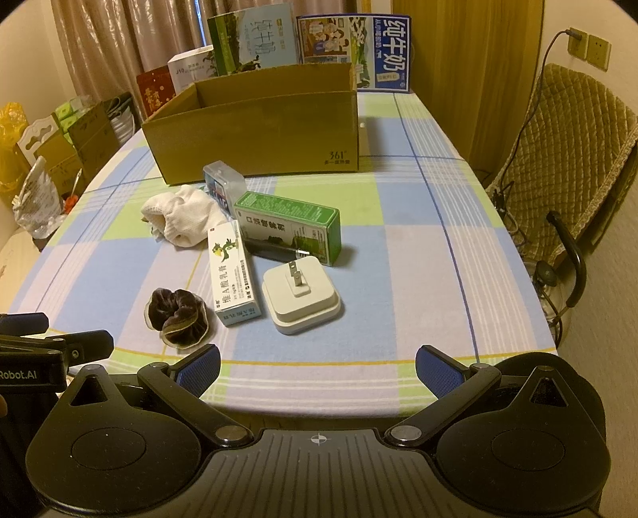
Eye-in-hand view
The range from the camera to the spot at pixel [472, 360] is 9.3 inches.
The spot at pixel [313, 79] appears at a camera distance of 19.5 inches.
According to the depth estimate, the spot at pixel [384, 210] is 14.8 inches from the camera.
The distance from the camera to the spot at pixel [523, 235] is 30.0 inches.
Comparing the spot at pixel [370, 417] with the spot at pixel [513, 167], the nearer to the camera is the spot at pixel [370, 417].
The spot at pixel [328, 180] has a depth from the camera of 16.9 inches.
